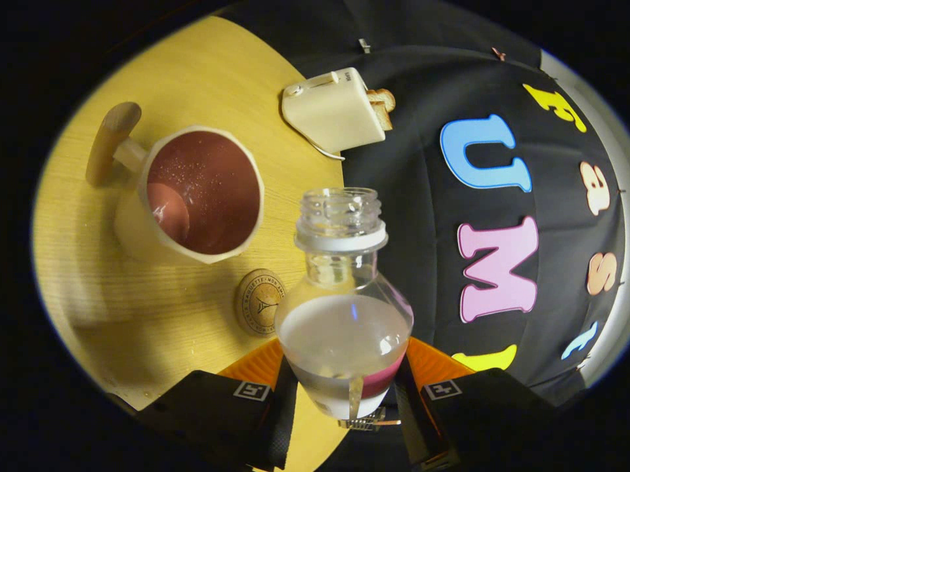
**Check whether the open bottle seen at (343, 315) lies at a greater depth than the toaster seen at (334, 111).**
No

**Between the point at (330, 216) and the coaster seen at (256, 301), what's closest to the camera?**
The point at (330, 216) is closer to the camera.

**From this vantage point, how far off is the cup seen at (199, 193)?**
It's roughly 0.150 m from the lens.

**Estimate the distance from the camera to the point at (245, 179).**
Roughly 0.129 m from the viewpoint.

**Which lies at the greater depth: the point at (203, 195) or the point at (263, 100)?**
The point at (263, 100), I'd say.

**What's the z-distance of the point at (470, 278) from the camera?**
0.496 m.

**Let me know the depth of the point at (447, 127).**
About 0.507 m from the camera.

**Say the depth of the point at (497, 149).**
It's about 0.438 m away.

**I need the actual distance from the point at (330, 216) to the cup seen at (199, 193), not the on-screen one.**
Somewhere around 0.128 m.

